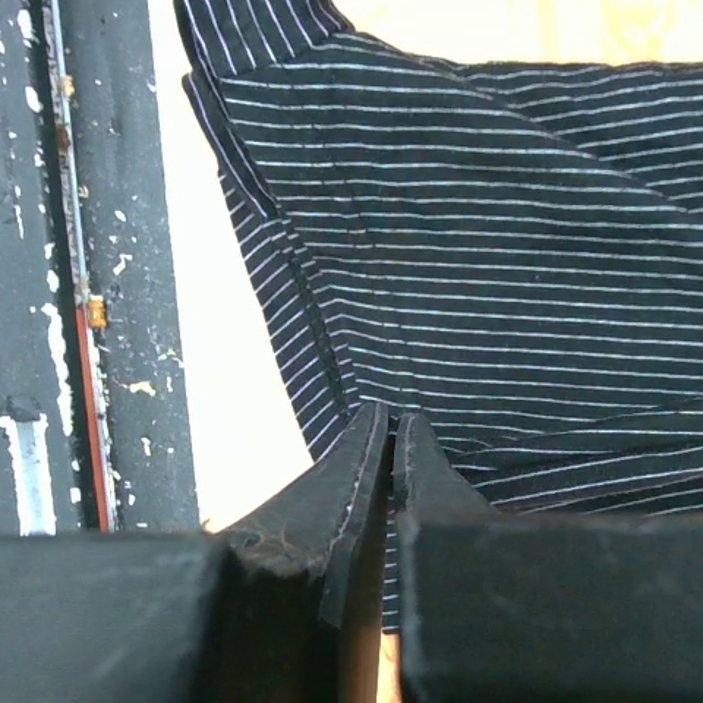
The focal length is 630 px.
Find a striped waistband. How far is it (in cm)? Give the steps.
Pixel: (242, 35)
Opposite edges: (183, 39), (325, 39)
Apparent size = 325 - 183 = 142 px
True size ≈ 4.6 cm
Depth = focal length × true size / apparent size = 630 × 4.6 / 142 = 20.4 cm
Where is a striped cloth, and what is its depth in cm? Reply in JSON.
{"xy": [683, 271], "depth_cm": 19.9}
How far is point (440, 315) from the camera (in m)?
0.200
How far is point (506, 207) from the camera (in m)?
0.197
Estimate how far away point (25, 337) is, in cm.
20.4
